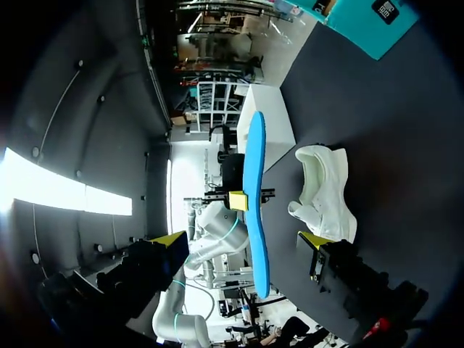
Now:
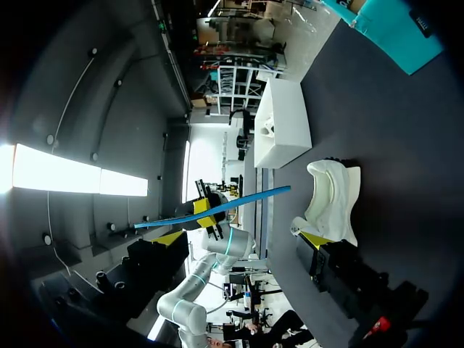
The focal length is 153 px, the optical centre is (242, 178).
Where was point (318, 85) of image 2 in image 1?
[297, 85]
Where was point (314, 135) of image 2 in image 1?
[296, 133]
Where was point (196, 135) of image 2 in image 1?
[177, 154]
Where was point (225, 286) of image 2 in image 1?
[221, 303]
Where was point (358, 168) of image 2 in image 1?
[343, 150]
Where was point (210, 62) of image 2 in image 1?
[190, 78]
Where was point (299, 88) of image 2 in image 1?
[278, 92]
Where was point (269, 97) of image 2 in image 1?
[251, 100]
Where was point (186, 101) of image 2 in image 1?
[166, 118]
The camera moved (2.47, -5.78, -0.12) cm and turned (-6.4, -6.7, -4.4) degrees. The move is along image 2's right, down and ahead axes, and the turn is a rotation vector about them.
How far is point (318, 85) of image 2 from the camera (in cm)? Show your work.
Match in image 1: (297, 85)
Lens distortion: too large to triangulate
Estimated depth ≈ 39.9 cm
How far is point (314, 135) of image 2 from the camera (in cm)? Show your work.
Match in image 1: (296, 133)
Lens distortion: too large to triangulate
Estimated depth ≈ 47.0 cm
